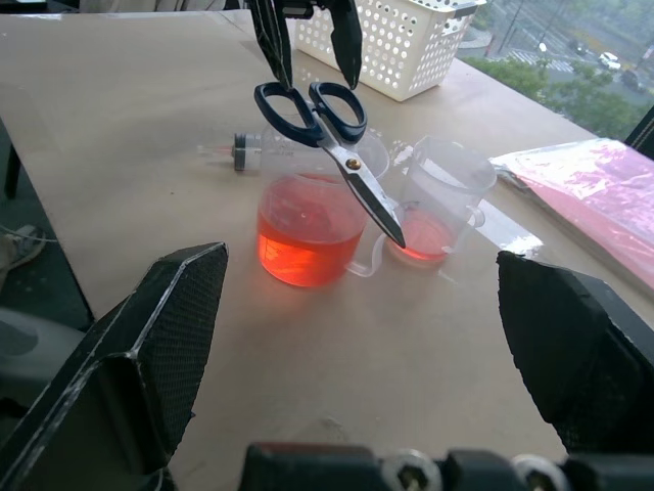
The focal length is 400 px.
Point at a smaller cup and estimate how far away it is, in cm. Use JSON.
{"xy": [425, 205], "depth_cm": 33.7}
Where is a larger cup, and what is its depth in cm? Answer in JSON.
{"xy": [317, 194], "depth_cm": 25.9}
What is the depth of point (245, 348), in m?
0.267
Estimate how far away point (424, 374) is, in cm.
27.7
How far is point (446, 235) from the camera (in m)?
0.347
